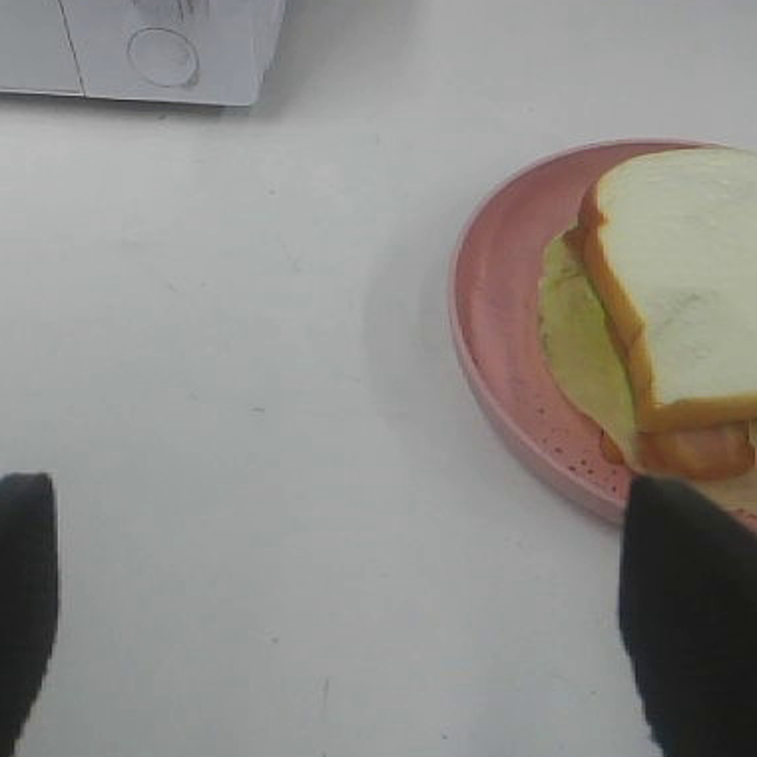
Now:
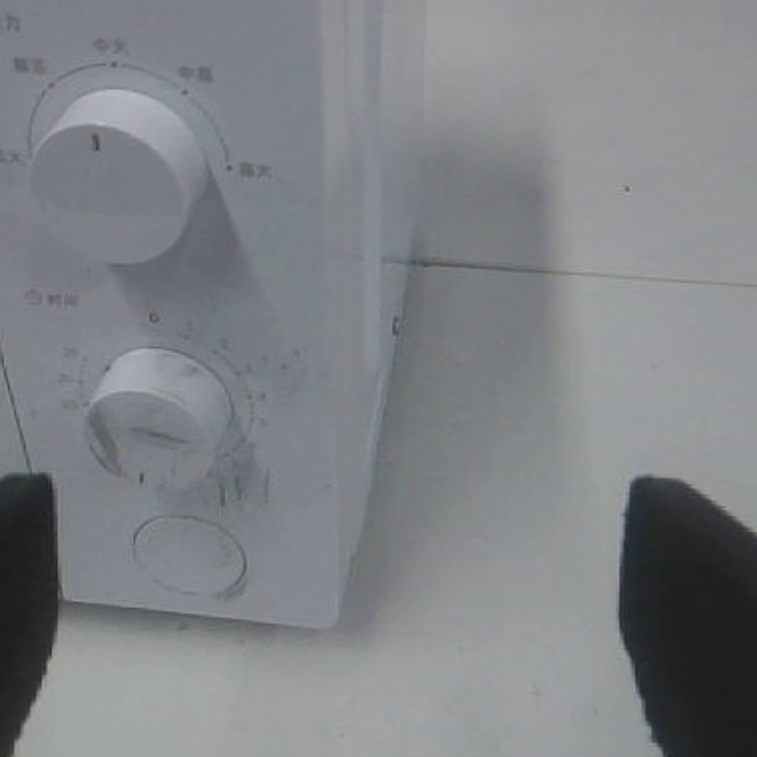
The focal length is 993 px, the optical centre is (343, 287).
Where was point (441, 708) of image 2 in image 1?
[322, 150]
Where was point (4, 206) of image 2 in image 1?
out of view
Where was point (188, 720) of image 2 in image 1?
[170, 160]
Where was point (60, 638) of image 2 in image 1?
[85, 125]
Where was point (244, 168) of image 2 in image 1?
out of view
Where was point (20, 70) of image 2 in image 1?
out of view
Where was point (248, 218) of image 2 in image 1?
out of view
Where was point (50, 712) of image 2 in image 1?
[86, 159]
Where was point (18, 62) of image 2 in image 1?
out of view
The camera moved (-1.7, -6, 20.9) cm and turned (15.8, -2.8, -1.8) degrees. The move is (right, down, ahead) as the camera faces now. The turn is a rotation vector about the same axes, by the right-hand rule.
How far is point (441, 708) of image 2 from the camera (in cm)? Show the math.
Match in image 1: (322, 150)
Lens distortion: small
With the camera's turn undone = (322, 150) rotated by (-15.8, 2.8, 1.8) degrees = (371, 426)
Shift in y = 426 − 708 = -282 px
Pixels from centre = 426 − 287 = 139 px
Depth = (focal length × move down − pixels from centre × move ahead) ÷ shift = (993 × (-6) − 139 × 20.9) ÷ (-282) = (-5958 − 2905.1) ÷ (-282) = -8863.1 ÷ (-282) = 31.4 cm
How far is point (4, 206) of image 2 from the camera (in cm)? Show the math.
Match in image 1: out of view, so can't triangulate
Depth by eye ≈ 24.8 cm
